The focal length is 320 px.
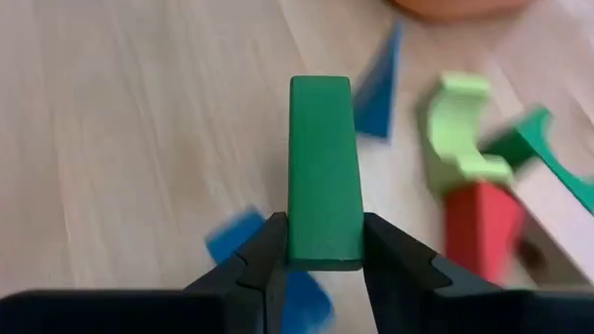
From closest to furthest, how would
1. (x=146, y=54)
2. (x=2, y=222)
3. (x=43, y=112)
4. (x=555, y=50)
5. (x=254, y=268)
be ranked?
(x=254, y=268)
(x=2, y=222)
(x=43, y=112)
(x=146, y=54)
(x=555, y=50)

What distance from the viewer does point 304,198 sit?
100 millimetres

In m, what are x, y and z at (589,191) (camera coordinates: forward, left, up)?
(0.165, -0.154, -0.013)

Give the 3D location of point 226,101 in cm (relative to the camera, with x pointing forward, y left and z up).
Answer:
(18.0, 4.0, 3.8)

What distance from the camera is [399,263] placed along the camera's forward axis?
0.228 feet

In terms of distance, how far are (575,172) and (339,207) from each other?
19.9cm

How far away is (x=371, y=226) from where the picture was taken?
0.299ft

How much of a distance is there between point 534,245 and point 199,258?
17.1 centimetres

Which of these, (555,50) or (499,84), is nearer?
(499,84)

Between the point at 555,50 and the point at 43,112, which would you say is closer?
the point at 43,112

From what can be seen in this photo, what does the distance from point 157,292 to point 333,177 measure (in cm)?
7.5

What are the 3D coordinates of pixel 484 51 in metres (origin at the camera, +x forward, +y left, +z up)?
(0.230, -0.137, 0.085)

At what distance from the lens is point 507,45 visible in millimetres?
236

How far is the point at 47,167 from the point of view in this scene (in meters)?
0.150

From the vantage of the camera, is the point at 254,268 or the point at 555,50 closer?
the point at 254,268

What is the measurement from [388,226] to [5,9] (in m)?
0.236

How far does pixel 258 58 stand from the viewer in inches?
7.64

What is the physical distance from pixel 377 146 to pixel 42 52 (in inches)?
7.70

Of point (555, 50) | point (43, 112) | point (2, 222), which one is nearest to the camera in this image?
point (2, 222)

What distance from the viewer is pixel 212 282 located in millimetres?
60

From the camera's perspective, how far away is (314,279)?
0.437ft

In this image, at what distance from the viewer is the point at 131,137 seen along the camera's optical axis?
163 millimetres

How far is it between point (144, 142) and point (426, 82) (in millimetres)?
178
